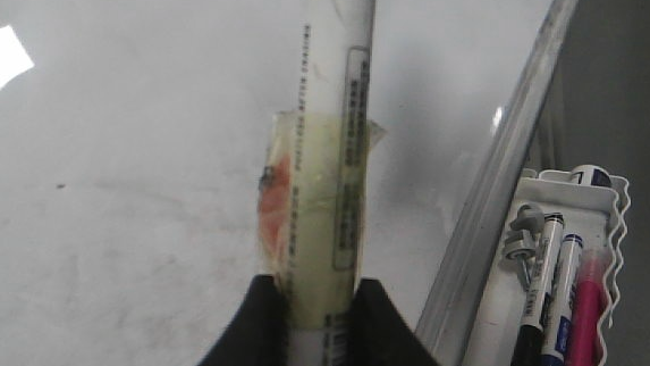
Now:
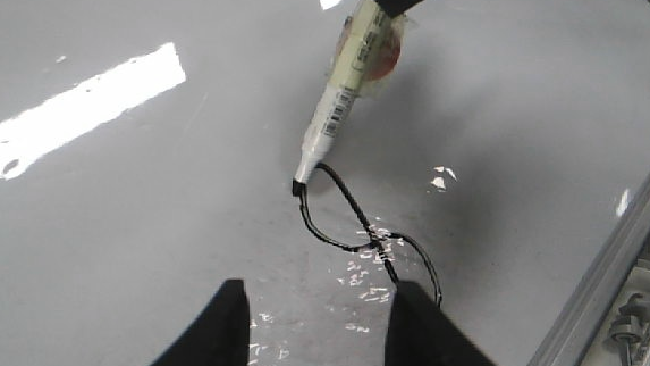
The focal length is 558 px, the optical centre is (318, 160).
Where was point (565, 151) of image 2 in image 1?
[427, 59]
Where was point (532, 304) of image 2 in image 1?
[412, 249]
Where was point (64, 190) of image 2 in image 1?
out of view
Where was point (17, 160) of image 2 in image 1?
out of view
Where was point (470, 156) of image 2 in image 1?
hidden
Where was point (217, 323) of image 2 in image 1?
on the gripper
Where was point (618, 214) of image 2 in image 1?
[496, 122]
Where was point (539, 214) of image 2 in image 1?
[407, 137]
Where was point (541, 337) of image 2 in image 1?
[428, 288]
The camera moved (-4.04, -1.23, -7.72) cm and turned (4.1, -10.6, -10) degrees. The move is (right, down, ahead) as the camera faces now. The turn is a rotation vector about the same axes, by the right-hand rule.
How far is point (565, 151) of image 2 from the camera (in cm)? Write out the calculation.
Same point in image 1: (427, 59)
Lens distortion: small
Without the rotation = (427, 59) rotated by (-4.1, 10.6, 10) degrees = (551, 126)
Shift in y = 126 - 151 = -25 px
Pixels from centre = 126 - 160 = -34 px
Depth = (focal length · move down - pixels from centre · move ahead) / shift = (558 · (-1.23) - (-34) · (-7.72)) / (-25) = (-686.34 - 262.48) / (-25) = -948.82 / (-25) = 38.0 cm
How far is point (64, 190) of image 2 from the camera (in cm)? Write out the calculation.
Same point in image 1: out of view, so can't triangulate
Estimated depth ≈ 21.8 cm
